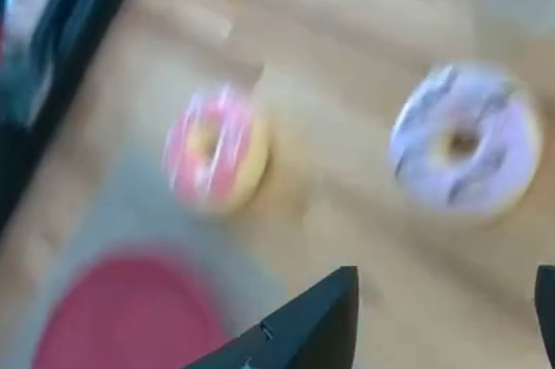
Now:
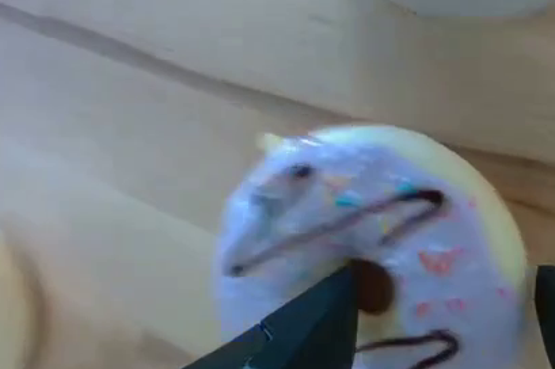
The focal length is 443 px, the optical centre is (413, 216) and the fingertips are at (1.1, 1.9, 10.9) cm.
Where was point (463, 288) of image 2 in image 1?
[508, 140]
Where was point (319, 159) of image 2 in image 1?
[460, 68]
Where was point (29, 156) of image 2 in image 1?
[290, 79]
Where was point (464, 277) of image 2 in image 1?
[509, 135]
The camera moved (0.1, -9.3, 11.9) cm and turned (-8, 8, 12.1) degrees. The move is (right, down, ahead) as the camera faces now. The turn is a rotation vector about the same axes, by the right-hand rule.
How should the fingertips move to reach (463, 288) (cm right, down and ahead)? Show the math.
Same point in image 1: (508, 140)
Lens distortion: small
Corrected for the turn = (508, 140) rotated by (8, -8, -12.1) degrees = (423, 64)
Disparity in y = 64 - 288 = -224 px
Pixels from centre = 64 - 216 = -152 px
Depth = (focal length * move down - pixels from centre * move ahead) / disparity = (443 * (-9.3) - (-152) * 11.9) / (-224) = (-4119.9 - (-1808.8)) / (-224) = -2311.1 / (-224) = 10.3 cm
Right of the camera = (x - centre x) * depth / focal length = (463 - 413) * 10.3 / 443 = 1.2 cm
Down from the camera = (y - centre y) * depth / focal length = (288 - 216) * 10.3 / 443 = 1.7 cm
From the fingertips = (right, down, depth) - fingertips = (1.2, 1.7, 10.3) - (1.1, 1.9, 10.9) = (0.1, -0.2, -0.6) cm
Between the fingers? yes
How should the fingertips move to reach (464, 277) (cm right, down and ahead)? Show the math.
Same point in image 1: (509, 135)
Lens distortion: small
Corrected for the turn = (509, 135) rotated by (8, -8, -12.1) degrees = (423, 59)
Disparity in y = 59 - 277 = -218 px
Pixels from centre = 59 - 216 = -157 px
Depth = (focal length * move down - pixels from centre * move ahead) / disparity = (443 * (-9.3) - (-157) * 11.9) / (-218) = (-4119.9 - (-1868.3)) / (-218) = -2251.6 / (-218) = 10.3 cm
Right of the camera = (x - centre x) * depth / focal length = (464 - 413) * 10.3 / 443 = 1.2 cm
Down from the camera = (y - centre y) * depth / focal length = (277 - 216) * 10.3 / 443 = 1.4 cm
From the fingertips = (right, down, depth) - fingertips = (1.2, 1.4, 10.3) - (1.1, 1.9, 10.9) = (0.1, -0.5, -0.6) cm
Between the fingers? yes
